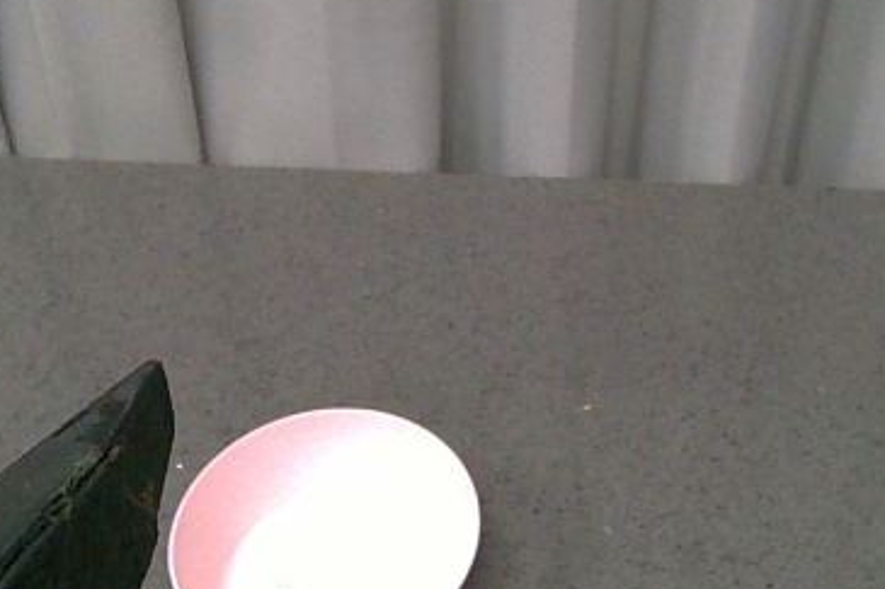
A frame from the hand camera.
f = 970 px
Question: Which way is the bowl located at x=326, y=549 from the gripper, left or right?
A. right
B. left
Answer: B. left

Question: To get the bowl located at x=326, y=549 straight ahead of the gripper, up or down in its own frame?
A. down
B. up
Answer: A. down

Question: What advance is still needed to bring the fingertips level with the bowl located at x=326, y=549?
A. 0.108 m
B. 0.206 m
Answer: B. 0.206 m

